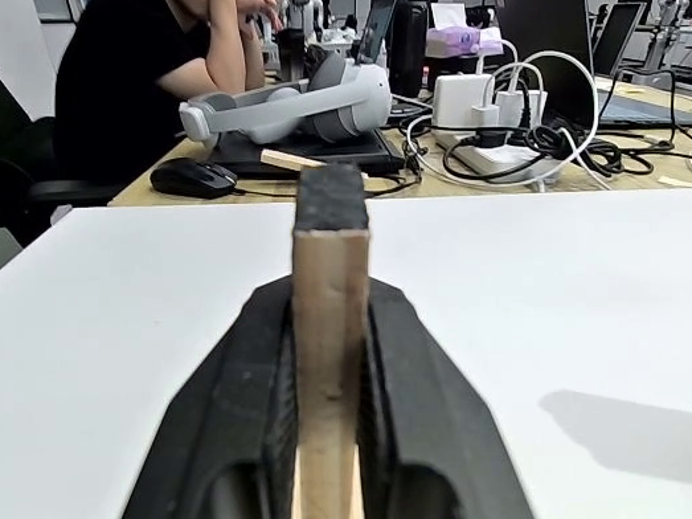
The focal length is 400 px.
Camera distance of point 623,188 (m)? It's roughly 0.463 m from the lens.
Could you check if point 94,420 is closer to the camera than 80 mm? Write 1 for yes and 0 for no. 0
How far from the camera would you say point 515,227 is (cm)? 35.6 cm.
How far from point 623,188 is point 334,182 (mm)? I get 498 mm.
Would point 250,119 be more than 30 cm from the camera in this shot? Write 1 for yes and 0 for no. 1
